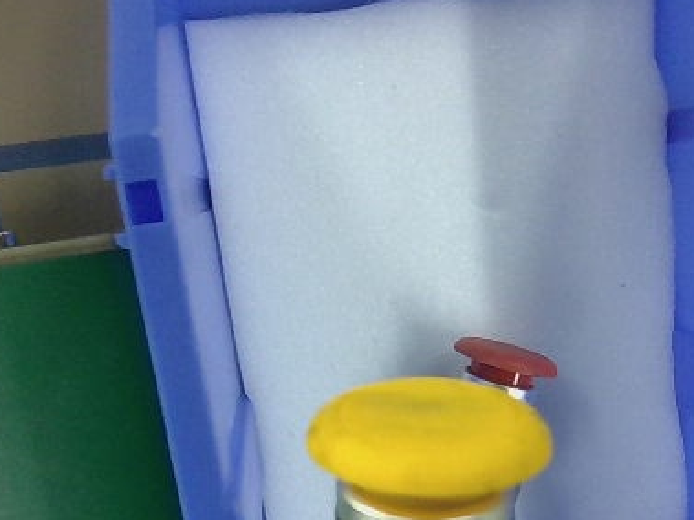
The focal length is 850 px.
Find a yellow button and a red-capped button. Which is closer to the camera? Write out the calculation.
Yellow button: at (440, 440), depth ≈ 14.0 cm
Red-capped button: at (506, 365), depth ≈ 30.4 cm
Compare the depths: 14.0 < 30.4
Closer: yellow button
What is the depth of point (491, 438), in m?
0.141
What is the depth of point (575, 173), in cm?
32.3
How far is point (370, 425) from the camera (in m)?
0.144
